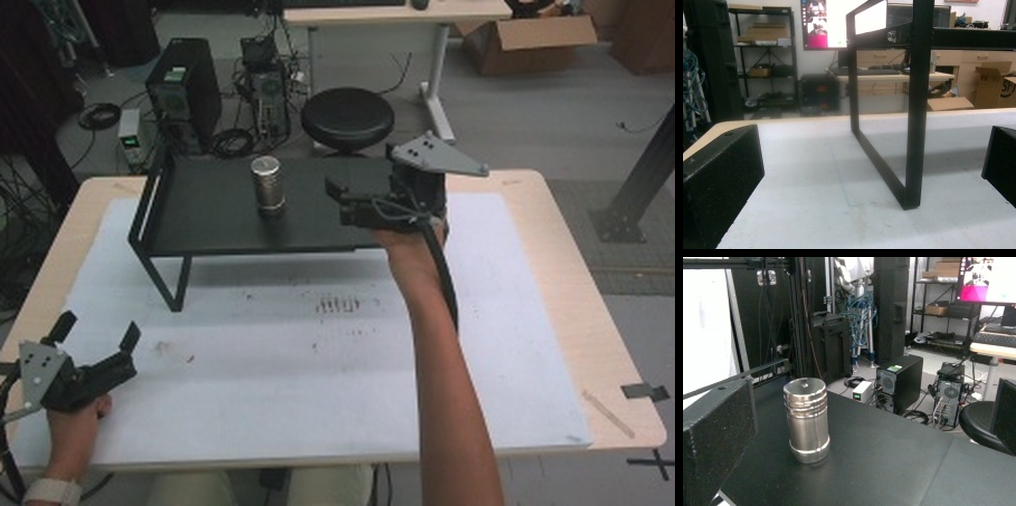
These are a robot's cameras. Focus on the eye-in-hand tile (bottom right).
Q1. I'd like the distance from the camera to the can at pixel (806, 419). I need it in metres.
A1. About 0.227 m

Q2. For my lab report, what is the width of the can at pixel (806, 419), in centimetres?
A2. About 3.8 cm

